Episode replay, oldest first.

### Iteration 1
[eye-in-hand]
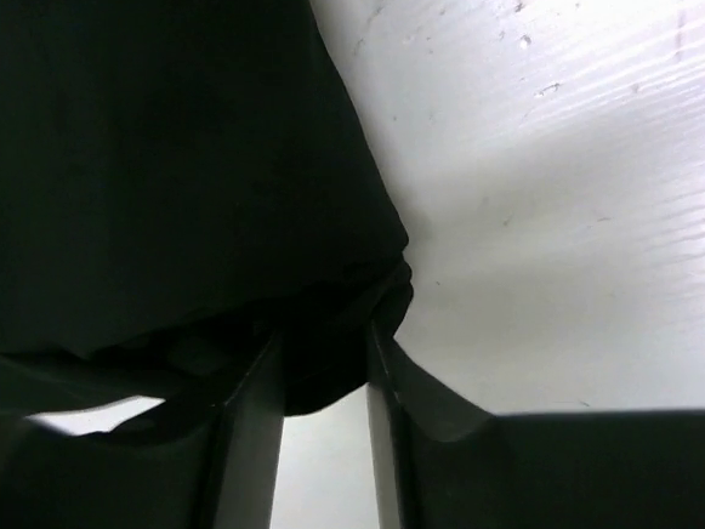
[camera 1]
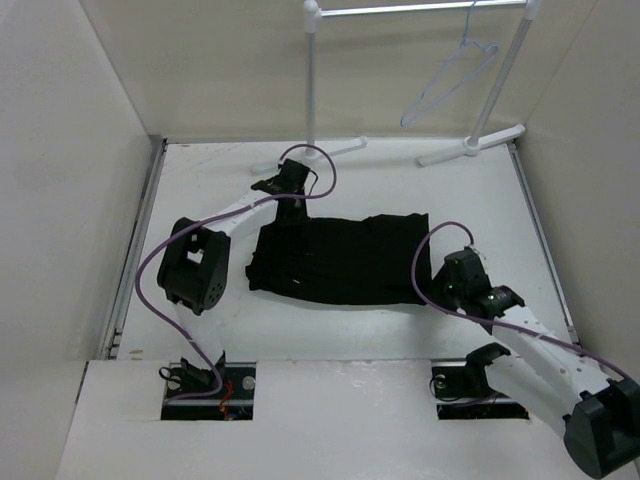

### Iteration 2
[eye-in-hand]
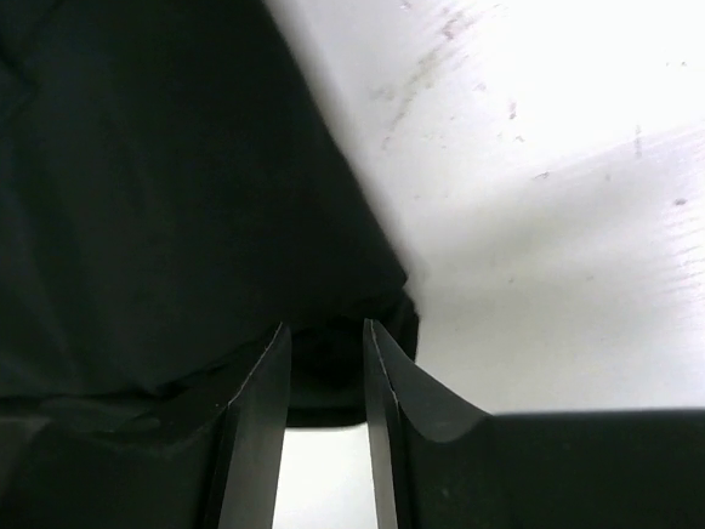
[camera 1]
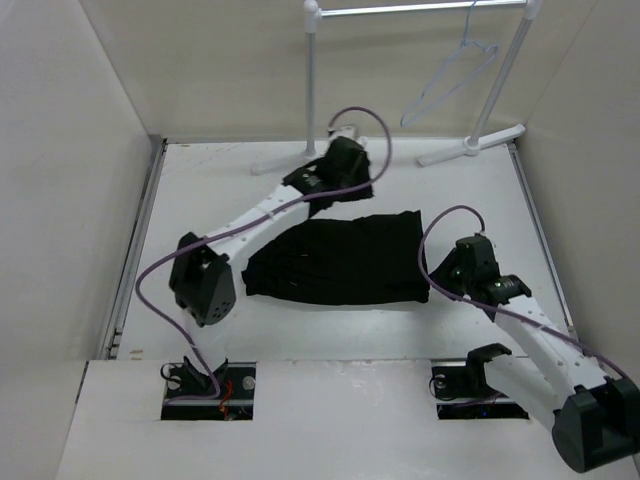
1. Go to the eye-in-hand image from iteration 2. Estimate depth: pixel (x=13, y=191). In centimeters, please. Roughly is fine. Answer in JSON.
{"value_cm": 25}
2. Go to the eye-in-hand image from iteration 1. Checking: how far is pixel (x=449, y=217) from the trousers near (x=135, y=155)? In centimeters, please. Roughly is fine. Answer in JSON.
{"value_cm": 12}
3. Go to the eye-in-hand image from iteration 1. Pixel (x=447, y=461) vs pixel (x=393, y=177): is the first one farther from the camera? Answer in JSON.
{"value": false}
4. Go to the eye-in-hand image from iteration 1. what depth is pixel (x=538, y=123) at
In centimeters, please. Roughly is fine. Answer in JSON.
{"value_cm": 14}
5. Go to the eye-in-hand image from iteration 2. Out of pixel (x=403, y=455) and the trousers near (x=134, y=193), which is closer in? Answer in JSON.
{"value": "pixel (x=403, y=455)"}
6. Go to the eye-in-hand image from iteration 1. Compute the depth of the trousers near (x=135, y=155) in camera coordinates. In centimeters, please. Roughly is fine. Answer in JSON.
{"value_cm": 18}
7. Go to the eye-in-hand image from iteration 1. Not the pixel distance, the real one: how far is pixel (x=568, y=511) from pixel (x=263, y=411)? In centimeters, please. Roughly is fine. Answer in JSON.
{"value_cm": 8}
